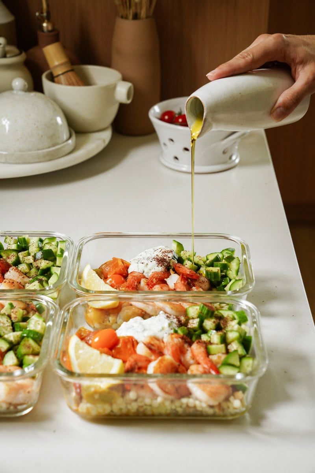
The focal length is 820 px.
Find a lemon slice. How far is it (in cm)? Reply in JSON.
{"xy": [91, 359], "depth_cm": 81.2}
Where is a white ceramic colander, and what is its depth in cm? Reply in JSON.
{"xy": [206, 146], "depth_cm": 123.2}
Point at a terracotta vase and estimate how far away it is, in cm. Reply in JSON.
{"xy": [137, 71], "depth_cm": 134.5}
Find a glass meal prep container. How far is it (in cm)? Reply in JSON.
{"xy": [148, 380], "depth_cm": 77.6}
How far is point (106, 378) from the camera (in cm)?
77.8
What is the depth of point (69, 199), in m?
1.192
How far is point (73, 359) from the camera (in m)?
0.814
